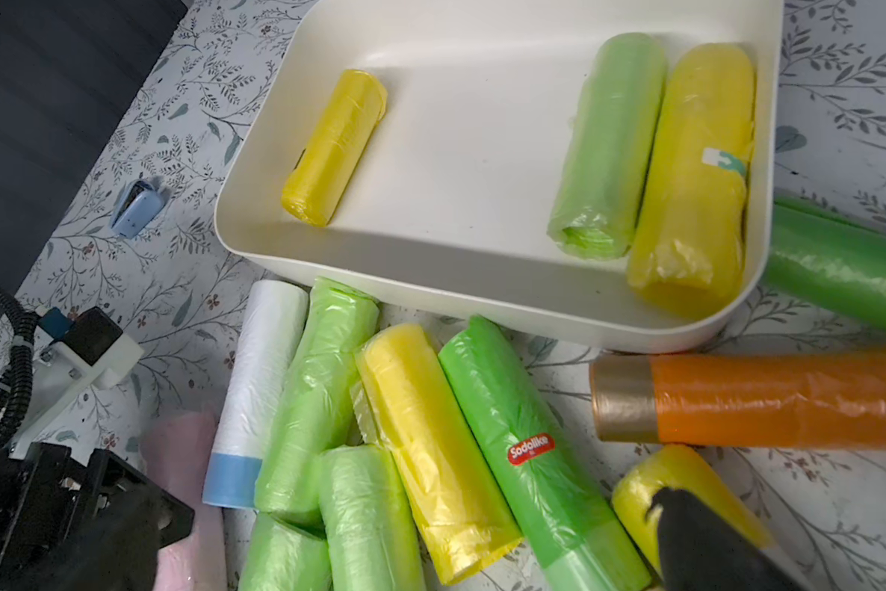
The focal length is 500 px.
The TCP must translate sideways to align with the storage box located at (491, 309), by 0.043m to the right.
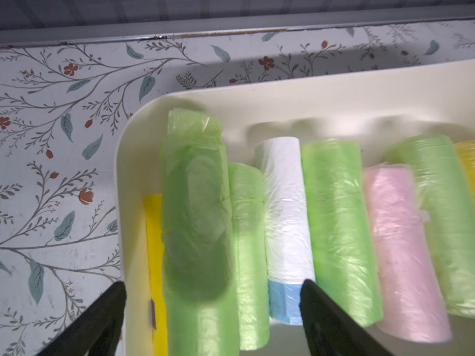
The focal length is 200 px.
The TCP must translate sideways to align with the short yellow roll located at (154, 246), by 0.048m to the left.
